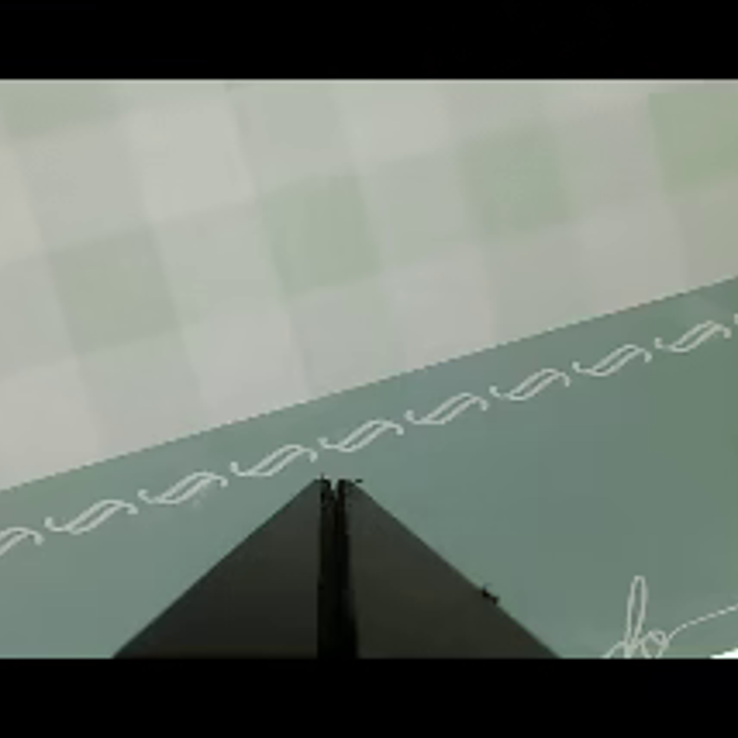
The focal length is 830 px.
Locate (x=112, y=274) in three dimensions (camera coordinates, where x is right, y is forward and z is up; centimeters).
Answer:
(-9.2, 29.6, 3.4)

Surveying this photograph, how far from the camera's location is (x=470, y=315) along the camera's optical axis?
0.318 m

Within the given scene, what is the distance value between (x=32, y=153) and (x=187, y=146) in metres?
0.054

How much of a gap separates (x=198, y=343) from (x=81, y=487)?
0.224 feet

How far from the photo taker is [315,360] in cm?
31.0

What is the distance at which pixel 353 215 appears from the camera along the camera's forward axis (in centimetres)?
30.9

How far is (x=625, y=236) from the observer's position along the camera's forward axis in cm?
32.6

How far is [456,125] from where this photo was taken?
312 millimetres

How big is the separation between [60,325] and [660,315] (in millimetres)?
228

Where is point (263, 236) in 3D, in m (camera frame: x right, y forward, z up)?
(-0.039, 0.304, 0.049)

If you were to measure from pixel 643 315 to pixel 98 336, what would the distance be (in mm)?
208

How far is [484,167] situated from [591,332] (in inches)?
3.01

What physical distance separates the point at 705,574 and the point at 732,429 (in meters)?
0.060

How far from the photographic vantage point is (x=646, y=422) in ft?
1.090

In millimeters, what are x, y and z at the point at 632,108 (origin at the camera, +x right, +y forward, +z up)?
(101, 323, 100)

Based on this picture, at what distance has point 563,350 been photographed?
325 mm

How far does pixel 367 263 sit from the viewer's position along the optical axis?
1.019ft

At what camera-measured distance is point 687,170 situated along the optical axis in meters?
0.328
